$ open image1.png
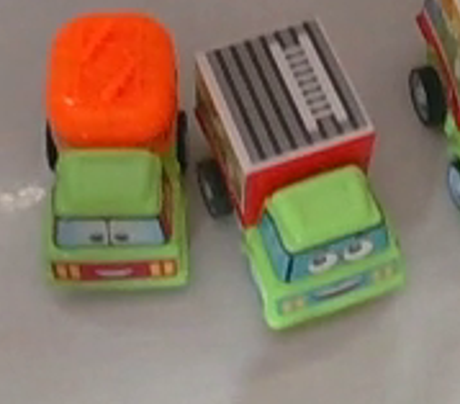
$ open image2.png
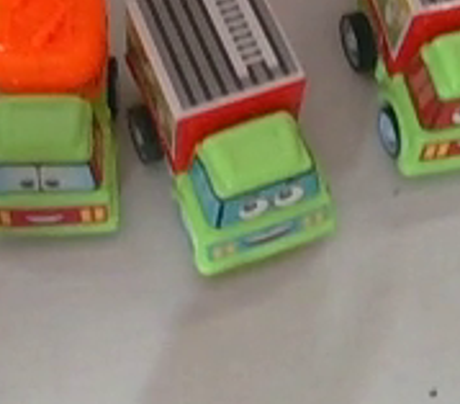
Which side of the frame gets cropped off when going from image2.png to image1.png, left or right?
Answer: Right.
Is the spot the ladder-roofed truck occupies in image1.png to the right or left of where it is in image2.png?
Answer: Right.
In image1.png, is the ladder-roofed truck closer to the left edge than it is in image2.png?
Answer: No.
